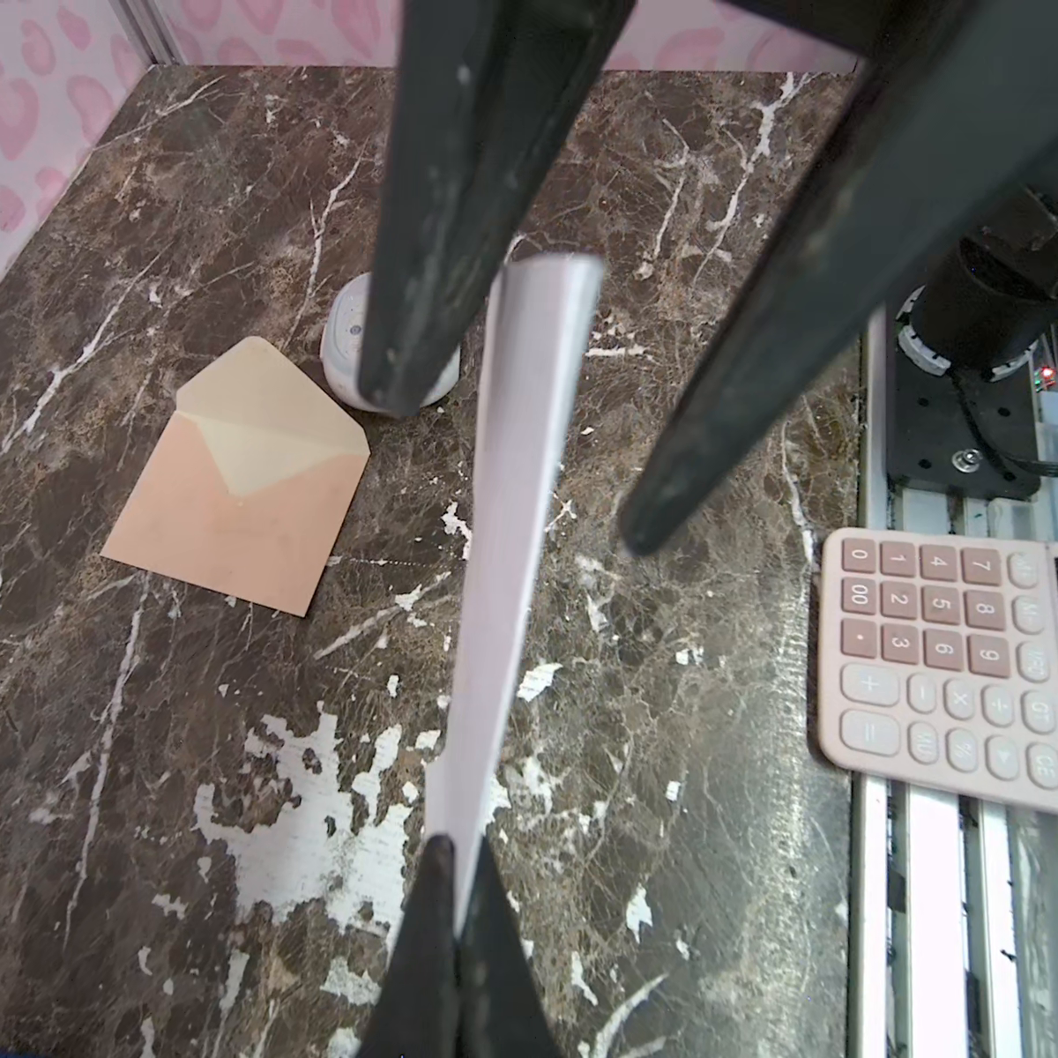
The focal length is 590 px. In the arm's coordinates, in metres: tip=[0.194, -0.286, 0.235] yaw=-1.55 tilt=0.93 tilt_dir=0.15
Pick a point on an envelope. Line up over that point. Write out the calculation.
Envelope: pixel (232, 516)
Going straight down, the gripper lands at: (522, 849)
Offset right in the picture ≈ -0.185 m
Offset up in the picture ≈ 0.188 m
Picture right, in the arm's axes = (cos(yaw), sin(yaw)) = (cos(-1.55), sin(-1.55)) = (0.021, -1.000)
Picture up, in the arm's axes = (-sin(yaw), cos(yaw)) = (1.000, 0.021)
Move = offset right · picture right + offset up · picture up = -0.185 · (0.021, -1.000) + 0.188 · (1.000, 0.021) = (0.184, 0.189) m
New position = tip + move = (0.194, -0.286) + (0.184, 0.189) = (0.378, -0.097) m
Length of the move = √(0.184² + 0.189²) = 0.264 m
Lined up to begin with (within 0.02 m)? 0.264 ≥ 0.02, so no
